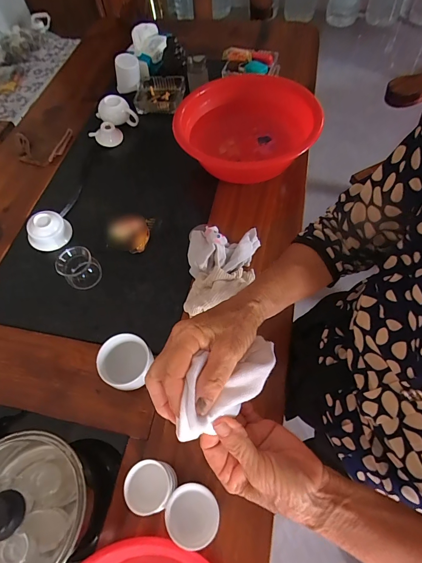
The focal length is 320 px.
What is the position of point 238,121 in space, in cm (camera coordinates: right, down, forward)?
(6.3, -36.6, 73.1)

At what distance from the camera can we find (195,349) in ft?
0.887

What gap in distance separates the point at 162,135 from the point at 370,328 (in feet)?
2.394

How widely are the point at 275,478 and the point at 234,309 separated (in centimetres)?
14.0

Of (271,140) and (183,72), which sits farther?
(183,72)

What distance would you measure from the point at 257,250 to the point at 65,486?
0.462 metres

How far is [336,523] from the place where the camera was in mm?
258

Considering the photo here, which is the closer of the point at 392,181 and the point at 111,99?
the point at 392,181

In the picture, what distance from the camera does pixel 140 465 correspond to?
1.299 feet

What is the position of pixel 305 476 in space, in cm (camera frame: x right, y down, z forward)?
(7.7, 15.9, 26.1)

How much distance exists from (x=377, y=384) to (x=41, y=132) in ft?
2.943

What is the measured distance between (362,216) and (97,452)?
53.7 cm

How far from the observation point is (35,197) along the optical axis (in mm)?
738

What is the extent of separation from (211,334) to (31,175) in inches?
28.08

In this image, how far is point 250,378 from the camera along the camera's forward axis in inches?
10.58

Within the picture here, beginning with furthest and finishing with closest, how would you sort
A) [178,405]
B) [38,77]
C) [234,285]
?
1. [38,77]
2. [234,285]
3. [178,405]

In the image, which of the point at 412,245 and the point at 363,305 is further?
the point at 363,305

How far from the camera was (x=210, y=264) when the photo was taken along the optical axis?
565 mm

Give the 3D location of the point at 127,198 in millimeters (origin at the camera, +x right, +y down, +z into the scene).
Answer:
(-192, -191, 736)

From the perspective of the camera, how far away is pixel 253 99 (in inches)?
28.90

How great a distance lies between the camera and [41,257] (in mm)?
651

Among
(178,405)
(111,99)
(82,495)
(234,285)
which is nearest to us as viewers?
(178,405)

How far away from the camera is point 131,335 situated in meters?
0.482
